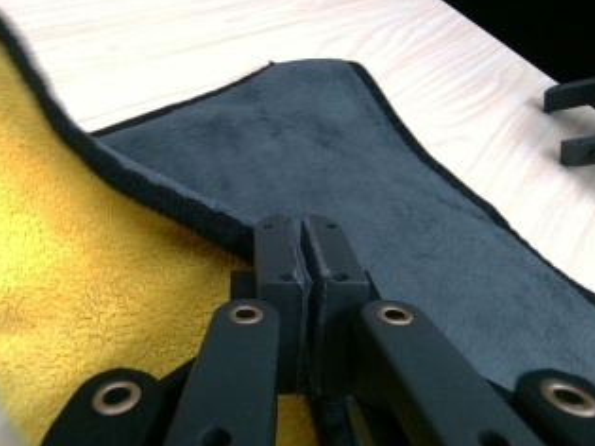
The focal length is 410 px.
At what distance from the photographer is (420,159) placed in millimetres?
287

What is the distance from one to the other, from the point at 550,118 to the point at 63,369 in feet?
1.483

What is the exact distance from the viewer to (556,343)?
23.3 cm

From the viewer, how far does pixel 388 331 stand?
70 millimetres

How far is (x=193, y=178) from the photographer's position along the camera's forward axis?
211 mm

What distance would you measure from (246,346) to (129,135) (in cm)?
18.0

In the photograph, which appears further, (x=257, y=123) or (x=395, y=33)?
(x=395, y=33)

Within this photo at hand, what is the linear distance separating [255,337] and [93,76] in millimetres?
225

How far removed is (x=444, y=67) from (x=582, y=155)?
0.140 meters

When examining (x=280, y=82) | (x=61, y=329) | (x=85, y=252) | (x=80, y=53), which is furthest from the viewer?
(x=280, y=82)

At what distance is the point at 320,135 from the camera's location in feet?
0.869

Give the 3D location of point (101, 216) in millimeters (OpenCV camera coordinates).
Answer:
(-84, -3, 168)

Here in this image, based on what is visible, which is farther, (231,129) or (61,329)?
(231,129)

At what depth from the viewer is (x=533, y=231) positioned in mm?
295

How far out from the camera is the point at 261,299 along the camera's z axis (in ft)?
0.265

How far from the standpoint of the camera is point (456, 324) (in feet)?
0.712

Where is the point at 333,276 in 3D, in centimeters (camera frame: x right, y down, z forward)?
(0.7, 1.1, 8.3)

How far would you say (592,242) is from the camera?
1.022 ft

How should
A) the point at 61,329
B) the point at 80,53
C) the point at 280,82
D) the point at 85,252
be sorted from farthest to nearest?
the point at 280,82 → the point at 80,53 → the point at 85,252 → the point at 61,329

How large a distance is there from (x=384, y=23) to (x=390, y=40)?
31mm

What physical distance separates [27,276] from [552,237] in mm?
317

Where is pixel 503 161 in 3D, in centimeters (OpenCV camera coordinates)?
(16.0, -4.8, 33.6)
